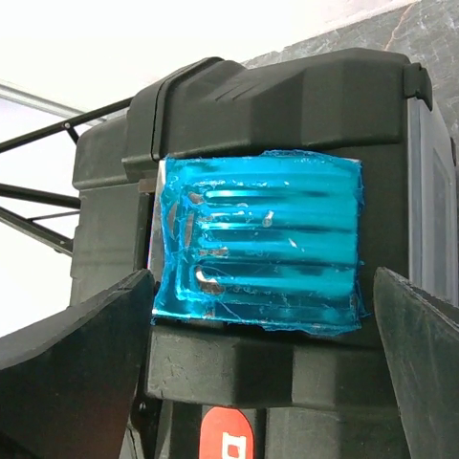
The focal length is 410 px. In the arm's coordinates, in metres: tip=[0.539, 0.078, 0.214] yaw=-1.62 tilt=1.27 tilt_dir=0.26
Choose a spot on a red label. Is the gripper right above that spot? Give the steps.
Red label: pixel (228, 435)
Going straight down, the gripper lands at: (269, 279)
Gap right in the picture ≈ -0.032 m
Gap up in the picture ≈ -0.059 m
Picture right, in the arm's axes = (cos(yaw), sin(yaw)) = (cos(-1.62), sin(-1.62)) = (-0.049, -0.999)
Picture up, in the arm's axes = (-sin(yaw), cos(yaw)) = (0.999, -0.049)
Move = gap right × picture right + gap up × picture up = -0.032 × (-0.049, -0.999) + (-0.059) × (0.999, -0.049) = (-0.057, 0.035) m
Goal = tip + move = (0.539, 0.078) + (-0.057, 0.035) = (0.482, 0.113) m
Distance to move = √((-0.057)² + 0.035²) = 0.067 m
Lined up (within 0.02 m)? 0.067 ≥ 0.02, so no
